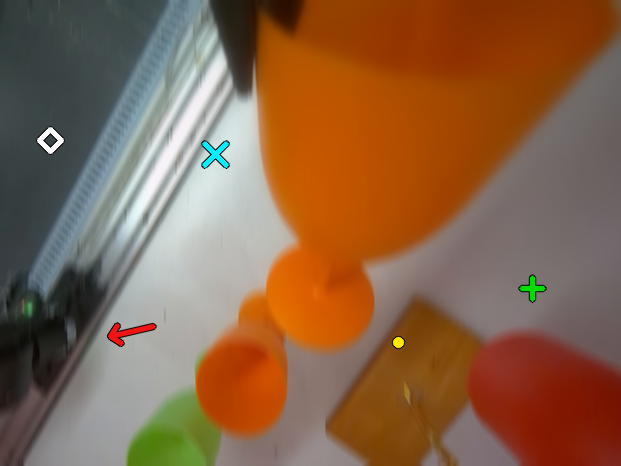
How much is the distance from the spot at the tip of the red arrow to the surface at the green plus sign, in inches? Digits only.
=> 23
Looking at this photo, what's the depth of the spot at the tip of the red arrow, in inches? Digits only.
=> 16
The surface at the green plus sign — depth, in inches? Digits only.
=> 16
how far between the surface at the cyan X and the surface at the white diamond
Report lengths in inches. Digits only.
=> 10
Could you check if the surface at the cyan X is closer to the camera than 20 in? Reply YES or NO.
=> YES
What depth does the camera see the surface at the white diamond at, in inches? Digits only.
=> 15
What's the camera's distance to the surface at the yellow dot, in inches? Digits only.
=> 16
